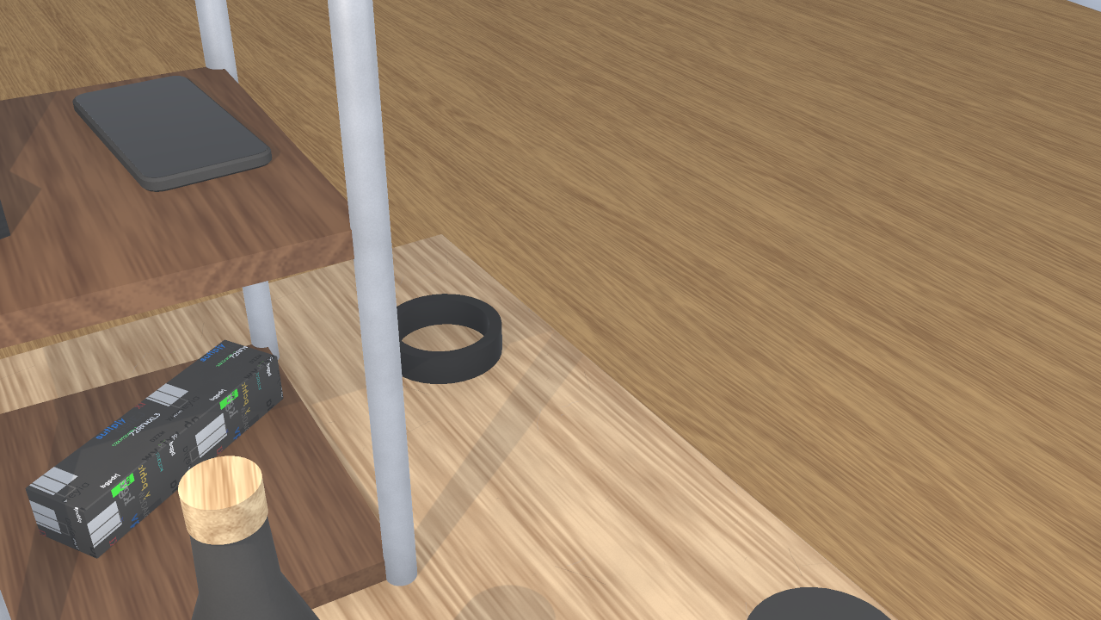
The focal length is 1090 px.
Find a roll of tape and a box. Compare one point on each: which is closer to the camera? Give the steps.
Roll of tape: pixel (455, 360), depth ≈ 83.7 cm
Box: pixel (154, 448), depth ≈ 69.1 cm
Comparison: 69.1 < 83.7
Closer to the camera: box
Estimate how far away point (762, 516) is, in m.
0.724
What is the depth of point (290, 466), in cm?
73.7
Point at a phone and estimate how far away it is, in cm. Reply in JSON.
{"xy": [170, 133], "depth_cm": 62.4}
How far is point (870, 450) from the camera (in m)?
1.818
